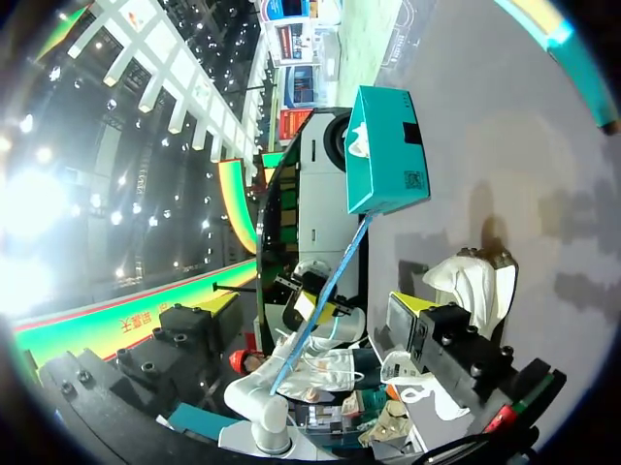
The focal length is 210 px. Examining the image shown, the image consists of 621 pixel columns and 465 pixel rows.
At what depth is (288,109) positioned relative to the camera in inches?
262.04

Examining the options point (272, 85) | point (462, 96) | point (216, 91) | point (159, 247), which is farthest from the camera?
point (272, 85)

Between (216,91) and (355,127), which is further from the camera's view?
(216,91)

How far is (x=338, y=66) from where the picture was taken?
472.6 centimetres

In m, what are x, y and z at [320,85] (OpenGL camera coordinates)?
(0.187, 4.736, -5.940)

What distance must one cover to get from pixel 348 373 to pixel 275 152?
6.918 meters

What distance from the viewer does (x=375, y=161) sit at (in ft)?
1.352

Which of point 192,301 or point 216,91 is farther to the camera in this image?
point 216,91

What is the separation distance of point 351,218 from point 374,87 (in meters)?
2.343

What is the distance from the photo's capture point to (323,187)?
273.6 centimetres

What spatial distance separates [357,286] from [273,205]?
5.294ft

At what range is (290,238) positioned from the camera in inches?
113.21

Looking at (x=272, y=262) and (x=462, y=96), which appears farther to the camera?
(x=272, y=262)

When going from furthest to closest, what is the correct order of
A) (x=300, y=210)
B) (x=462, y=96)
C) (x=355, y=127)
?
(x=300, y=210) > (x=355, y=127) > (x=462, y=96)

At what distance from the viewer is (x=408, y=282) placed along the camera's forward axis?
1.713ft

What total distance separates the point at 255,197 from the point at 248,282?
124.52 inches

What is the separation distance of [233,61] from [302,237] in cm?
867.3

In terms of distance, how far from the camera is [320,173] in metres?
2.749

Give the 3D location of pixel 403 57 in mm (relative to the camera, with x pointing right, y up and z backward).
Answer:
(248, 468, -399)

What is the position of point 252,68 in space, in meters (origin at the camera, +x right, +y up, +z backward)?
(-2.621, 6.519, -6.542)

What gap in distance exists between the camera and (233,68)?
641.9cm

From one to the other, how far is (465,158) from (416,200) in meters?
0.193

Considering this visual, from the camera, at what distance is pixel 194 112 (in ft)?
18.224
